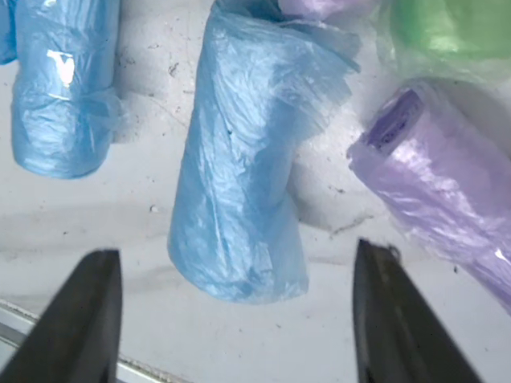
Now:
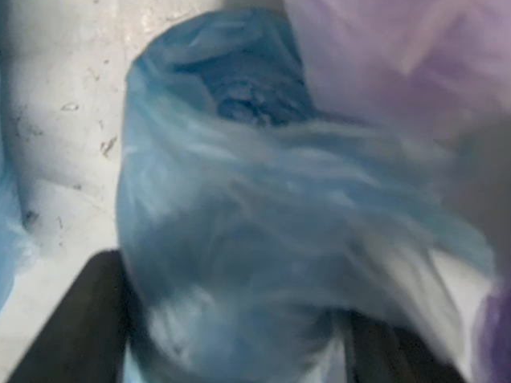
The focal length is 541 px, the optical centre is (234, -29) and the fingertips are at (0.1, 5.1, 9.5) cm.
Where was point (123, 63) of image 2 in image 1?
[189, 17]
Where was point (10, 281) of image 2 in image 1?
[109, 146]
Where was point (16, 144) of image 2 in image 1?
[118, 69]
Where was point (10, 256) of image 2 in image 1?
[113, 128]
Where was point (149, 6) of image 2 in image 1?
out of view
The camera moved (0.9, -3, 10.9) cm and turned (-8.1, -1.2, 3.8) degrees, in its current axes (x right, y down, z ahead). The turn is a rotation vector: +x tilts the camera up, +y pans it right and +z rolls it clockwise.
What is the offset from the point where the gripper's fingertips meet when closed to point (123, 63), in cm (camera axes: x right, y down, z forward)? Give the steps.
In image 1: (189, 17)
Lens distortion: small
Without the rotation = (189, 17) rotated by (8.1, 1.2, -3.8) degrees = (201, -57)
Shift in y = -57 − 63 = -120 px
Pixels from centre = -57 − (-29) = -28 px
Depth = (focal length × move down − pixels from centre × move ahead) / shift = (541 × (-3) − (-28) × 10.9) / (-120) = (-1623 − (-305.2)) / (-120) = -1317.8 / (-120) = 11.0 cm
Right of the camera ≈ -2.3 cm
Down from the camera ≈ 1.7 cm
From the fingertips = (right, down, depth) − fingertips = (-2.3, 1.7, 11.0) − (0.1, 5.1, 9.5) = (-2.4, -3.4, 1.5) cm
Is that point where the fingertips would close? no
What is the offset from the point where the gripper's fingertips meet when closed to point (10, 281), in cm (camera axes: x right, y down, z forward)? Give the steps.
In image 1: (109, 146)
Lens distortion: small
Without the rotation = (109, 146) rotated by (8.1, 1.2, -3.8) degrees = (134, 71)
Shift in y = 71 − 281 = -210 px
Pixels from centre = 71 − (-29) = 100 px
Depth = (focal length × move down − pixels from centre × move ahead) / shift = (541 × (-3) − 100 × 10.9) / (-210) = (-1623 − 1090) / (-210) = -2713 / (-210) = 12.9 cm
Right of the camera ≈ -5.3 cm
Down from the camera ≈ 6.9 cm
From the fingertips = (right, down, depth) − fingertips = (-5.3, 6.9, 12.9) − (0.1, 5.1, 9.5) = (-5.4, 1.8, 3.4) cm
Is that point where the fingertips would close? no
